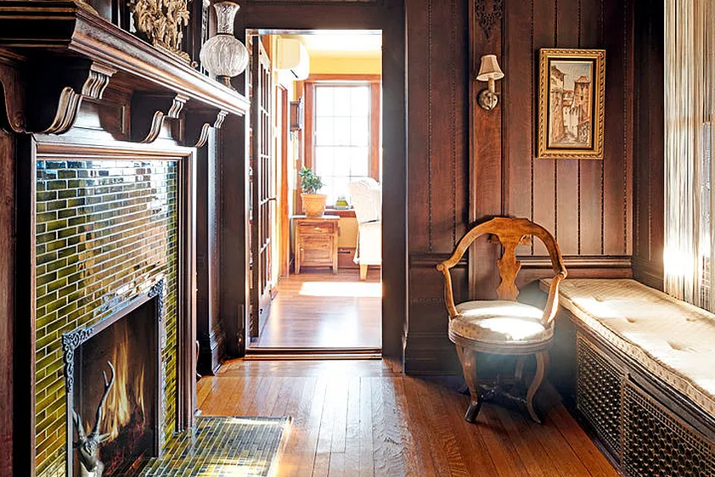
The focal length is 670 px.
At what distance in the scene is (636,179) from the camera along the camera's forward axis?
3965 mm

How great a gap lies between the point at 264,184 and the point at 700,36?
324 cm

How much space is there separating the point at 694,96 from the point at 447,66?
1.40 metres

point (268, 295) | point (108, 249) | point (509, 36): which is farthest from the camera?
point (268, 295)

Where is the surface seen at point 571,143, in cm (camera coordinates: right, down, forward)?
(128, -57, 393)

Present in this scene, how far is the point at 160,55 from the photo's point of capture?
1.91 m

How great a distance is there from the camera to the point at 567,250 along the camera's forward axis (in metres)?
4.04

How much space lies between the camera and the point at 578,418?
3430mm

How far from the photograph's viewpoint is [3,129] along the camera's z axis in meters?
1.61

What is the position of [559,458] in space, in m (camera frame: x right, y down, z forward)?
(0.90, 0.97, 3.00)

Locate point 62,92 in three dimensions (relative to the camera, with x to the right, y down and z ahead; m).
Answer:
(-0.72, -0.36, 1.63)

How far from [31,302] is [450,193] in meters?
2.69

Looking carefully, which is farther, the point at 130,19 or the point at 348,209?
the point at 348,209

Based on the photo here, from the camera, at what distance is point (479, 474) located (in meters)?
2.86

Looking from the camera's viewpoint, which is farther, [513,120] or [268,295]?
[268,295]

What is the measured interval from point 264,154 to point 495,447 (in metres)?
2.91

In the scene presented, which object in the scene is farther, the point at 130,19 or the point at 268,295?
the point at 268,295

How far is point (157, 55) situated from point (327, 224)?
5933 millimetres

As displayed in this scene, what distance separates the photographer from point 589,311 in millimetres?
3251

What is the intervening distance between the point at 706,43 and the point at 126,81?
2535mm

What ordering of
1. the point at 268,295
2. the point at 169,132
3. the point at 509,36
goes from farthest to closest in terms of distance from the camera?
the point at 268,295 → the point at 509,36 → the point at 169,132

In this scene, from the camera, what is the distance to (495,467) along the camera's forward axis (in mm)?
2917

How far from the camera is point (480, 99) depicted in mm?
3890
